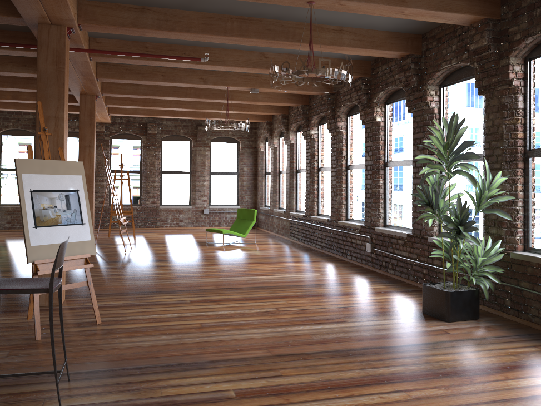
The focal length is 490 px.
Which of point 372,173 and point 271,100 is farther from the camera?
point 271,100

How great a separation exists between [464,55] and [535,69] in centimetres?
90

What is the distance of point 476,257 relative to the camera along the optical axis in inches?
201

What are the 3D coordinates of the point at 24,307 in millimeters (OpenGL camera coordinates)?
(-2659, -1123, -5358)

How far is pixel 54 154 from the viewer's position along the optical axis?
5355 mm

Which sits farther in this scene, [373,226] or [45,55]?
[373,226]

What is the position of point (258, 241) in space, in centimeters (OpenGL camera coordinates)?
(-30, -91, -1192)

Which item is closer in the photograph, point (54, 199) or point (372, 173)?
point (54, 199)

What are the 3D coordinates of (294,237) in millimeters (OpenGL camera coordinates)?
(583, -824, -11816)

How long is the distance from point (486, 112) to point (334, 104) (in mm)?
4212

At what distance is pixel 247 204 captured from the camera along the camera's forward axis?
15452 mm

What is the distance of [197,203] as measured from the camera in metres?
15.0

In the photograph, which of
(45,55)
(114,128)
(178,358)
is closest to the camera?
(178,358)

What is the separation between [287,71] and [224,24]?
184 cm

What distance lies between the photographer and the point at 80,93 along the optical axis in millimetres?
9369

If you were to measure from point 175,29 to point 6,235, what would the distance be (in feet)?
30.4

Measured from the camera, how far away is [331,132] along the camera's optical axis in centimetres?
965

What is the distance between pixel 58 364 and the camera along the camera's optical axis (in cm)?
370

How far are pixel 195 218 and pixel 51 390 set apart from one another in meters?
11.8

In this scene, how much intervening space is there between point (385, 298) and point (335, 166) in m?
3.94

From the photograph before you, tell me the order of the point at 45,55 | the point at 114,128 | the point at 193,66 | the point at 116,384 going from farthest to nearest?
the point at 114,128
the point at 193,66
the point at 45,55
the point at 116,384

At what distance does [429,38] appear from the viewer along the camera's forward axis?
636 cm

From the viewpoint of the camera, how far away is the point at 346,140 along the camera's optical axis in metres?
9.33
